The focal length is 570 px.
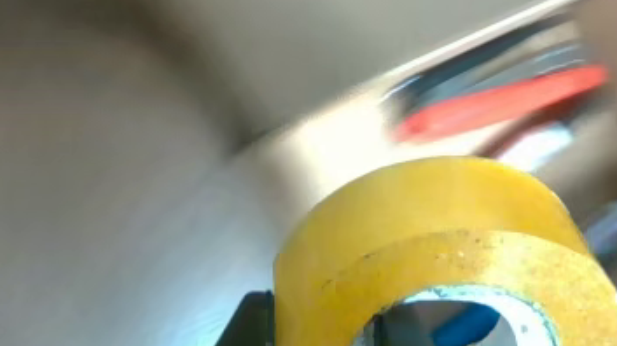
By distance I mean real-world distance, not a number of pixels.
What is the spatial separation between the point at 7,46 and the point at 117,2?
1.87 inches

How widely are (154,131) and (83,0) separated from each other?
6.3cm

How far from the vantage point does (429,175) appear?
3.38 inches

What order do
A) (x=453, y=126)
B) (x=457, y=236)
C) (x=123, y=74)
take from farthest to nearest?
(x=453, y=126) > (x=123, y=74) > (x=457, y=236)

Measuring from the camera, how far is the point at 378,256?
7.6 cm

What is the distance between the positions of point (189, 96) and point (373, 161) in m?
0.09

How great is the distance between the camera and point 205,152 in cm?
24.9

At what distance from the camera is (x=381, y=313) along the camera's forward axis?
79 millimetres

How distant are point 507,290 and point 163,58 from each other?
0.653ft

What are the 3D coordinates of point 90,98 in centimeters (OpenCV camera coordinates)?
(-9.2, -3.1, 23.7)

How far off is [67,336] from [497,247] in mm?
209

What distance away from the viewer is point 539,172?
0.945ft

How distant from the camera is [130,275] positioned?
0.24 metres

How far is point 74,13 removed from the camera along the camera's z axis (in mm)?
234

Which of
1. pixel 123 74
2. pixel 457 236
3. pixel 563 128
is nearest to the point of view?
pixel 457 236

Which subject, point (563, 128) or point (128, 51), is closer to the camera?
point (128, 51)

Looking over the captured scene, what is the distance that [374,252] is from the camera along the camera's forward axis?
75 mm

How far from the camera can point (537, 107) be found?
274 mm

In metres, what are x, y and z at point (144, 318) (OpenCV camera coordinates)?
(-0.068, 0.060, 0.243)

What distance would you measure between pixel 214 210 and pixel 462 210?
0.18 m

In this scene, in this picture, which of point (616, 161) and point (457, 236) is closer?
point (457, 236)

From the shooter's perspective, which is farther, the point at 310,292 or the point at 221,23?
the point at 221,23

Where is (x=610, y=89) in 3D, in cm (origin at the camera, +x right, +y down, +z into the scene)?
(15.5, -4.3, 28.5)
